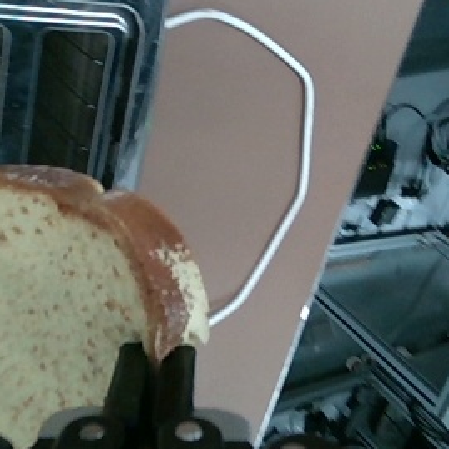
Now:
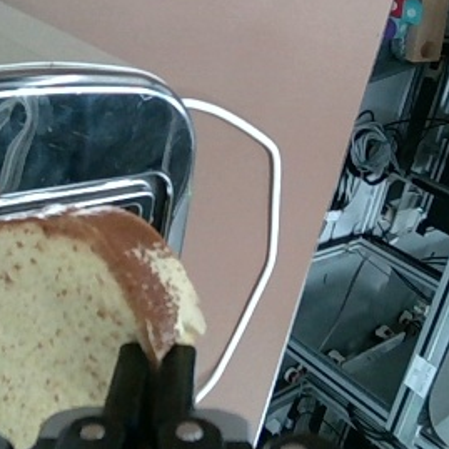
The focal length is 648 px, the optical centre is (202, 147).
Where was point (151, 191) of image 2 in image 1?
[123, 26]
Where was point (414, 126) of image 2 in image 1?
out of view
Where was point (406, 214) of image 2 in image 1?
out of view
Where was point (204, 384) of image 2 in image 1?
[226, 306]
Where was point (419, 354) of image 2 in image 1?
out of view
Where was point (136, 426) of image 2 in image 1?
on the gripper
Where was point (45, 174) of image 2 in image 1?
out of view
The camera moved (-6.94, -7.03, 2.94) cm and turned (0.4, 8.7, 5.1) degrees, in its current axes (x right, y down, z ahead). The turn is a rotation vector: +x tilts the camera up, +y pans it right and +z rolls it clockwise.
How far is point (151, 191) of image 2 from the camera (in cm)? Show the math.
In image 1: (123, 26)
Lens distortion: small
With the camera's turn undone = (123, 26) rotated by (-0.4, -8.7, -5.1) degrees = (10, 39)
Parallax in y = 39 − 191 = -152 px
Pixels from centre = 39 − 147 = -108 px
Depth = (focal length × move down − pixels from centre × move ahead) / parallax = (648 × (-7.03) − (-108) × 2.94) / (-152) = (-4555.44 − (-317.52)) / (-152) = -4237.92 / (-152) = 27.9 cm
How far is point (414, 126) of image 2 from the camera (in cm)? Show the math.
In image 1: out of view, so can't triangulate
Depth ≈ 213.6 cm
